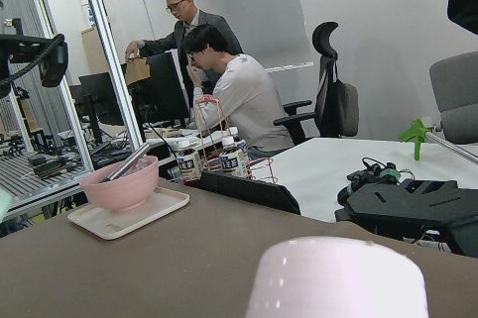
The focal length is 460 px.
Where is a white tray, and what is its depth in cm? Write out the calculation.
Location: (110, 225)
Endpoints: (82, 226), (189, 199)
Size in the image = sqrt((189 - 82)^2 + (226 - 199)^2) = 110 px
Actual size ≈ 26.7 cm
Depth = focal length * actual size / size in the image = 460 * 26.7 / 110 = 111.7 cm
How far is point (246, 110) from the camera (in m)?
2.59
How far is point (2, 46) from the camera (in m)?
0.54
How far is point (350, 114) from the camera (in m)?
2.69
